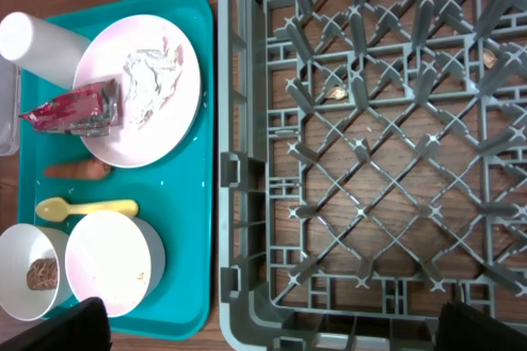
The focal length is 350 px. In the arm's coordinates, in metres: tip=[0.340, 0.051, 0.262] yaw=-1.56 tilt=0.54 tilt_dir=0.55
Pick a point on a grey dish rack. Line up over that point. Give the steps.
Grey dish rack: at (371, 57)
Spot straight below the gripper: (349, 232)
Offset right in the image ~ 0.022 m
Offset up in the image ~ 0.173 m
Image right, in the arm's axes = (cos(yaw), sin(yaw)) = (cos(-1.56), sin(-1.56)) = (0.011, -1.000)
Image up, in the arm's axes = (-sin(yaw), cos(yaw)) = (1.000, 0.011)
Move = offset right * image right + offset up * image up = 0.022 * (0.011, -1.000) + 0.173 * (1.000, 0.011) = (0.173, -0.020) m
New position = tip + move = (0.340, 0.051) + (0.173, -0.020) = (0.513, 0.031) m
Distance to move = sqrt(0.173**2 + (-0.020)**2) = 0.174 m
Lined up to begin with (within 0.02 m)? 0.174 >= 0.02, so no
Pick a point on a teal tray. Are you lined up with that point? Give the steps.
Teal tray: at (170, 186)
Spot straight below the gripper: (349, 232)
Offset right in the image ~ -0.211 m
Offset up in the image ~ 0.048 m
Image right, in the arm's axes = (cos(yaw), sin(yaw)) = (cos(-1.56), sin(-1.56)) = (0.011, -1.000)
Image up, in the arm's axes = (-sin(yaw), cos(yaw)) = (1.000, 0.011)
Move = offset right * image right + offset up * image up = -0.211 * (0.011, -1.000) + 0.048 * (1.000, 0.011) = (0.046, 0.212) m
New position = tip + move = (0.340, 0.051) + (0.046, 0.212) = (0.386, 0.263) m
Distance to move = sqrt(0.046**2 + 0.212**2) = 0.217 m
Lined up (within 0.02 m)? 0.217 >= 0.02, so no
